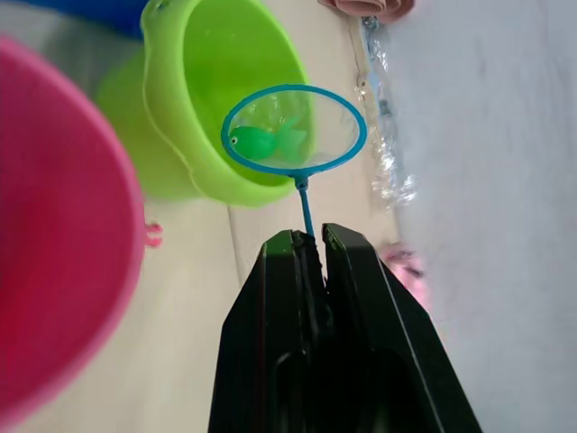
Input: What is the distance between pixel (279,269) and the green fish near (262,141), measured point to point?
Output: About 12.5 centimeters.
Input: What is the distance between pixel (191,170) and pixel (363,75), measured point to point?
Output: About 52.0 centimeters.
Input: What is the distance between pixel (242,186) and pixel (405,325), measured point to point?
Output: About 13.2 centimeters.
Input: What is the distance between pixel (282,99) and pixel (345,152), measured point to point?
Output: About 5.0 centimeters.
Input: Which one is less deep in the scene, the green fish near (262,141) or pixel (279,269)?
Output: That would be pixel (279,269).
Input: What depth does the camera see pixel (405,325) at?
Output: Depth: 5.9 centimeters.
